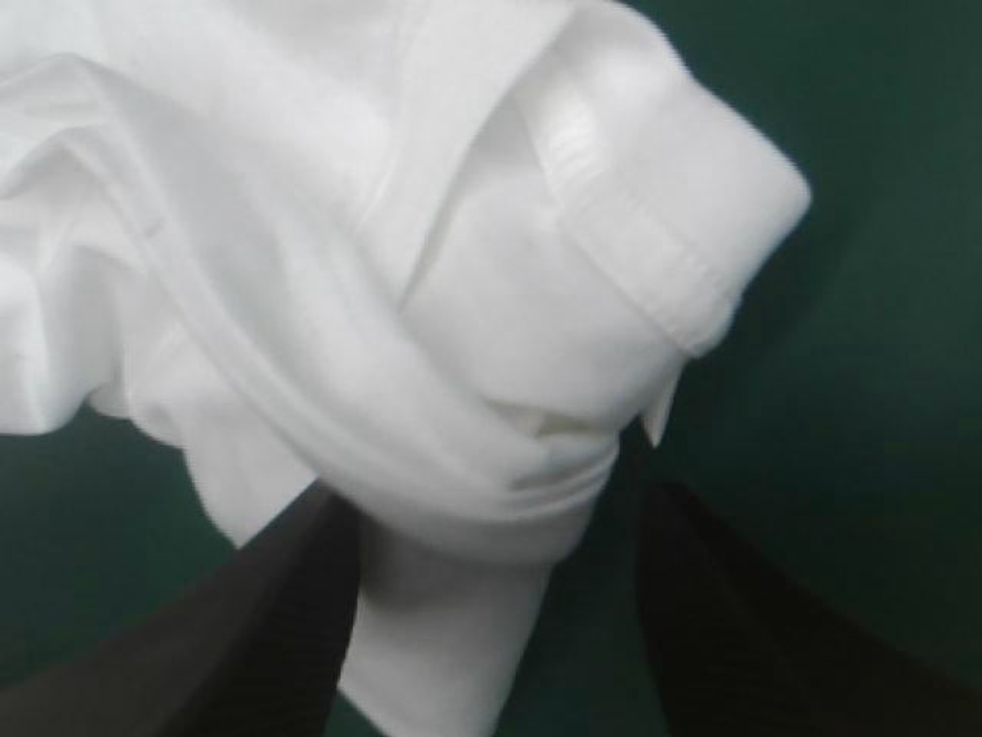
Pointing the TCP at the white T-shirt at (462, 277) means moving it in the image up.
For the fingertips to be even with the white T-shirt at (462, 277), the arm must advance 0.3 inches.
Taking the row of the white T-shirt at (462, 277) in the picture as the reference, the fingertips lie below it.
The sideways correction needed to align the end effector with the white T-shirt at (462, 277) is 0.2 inches left.
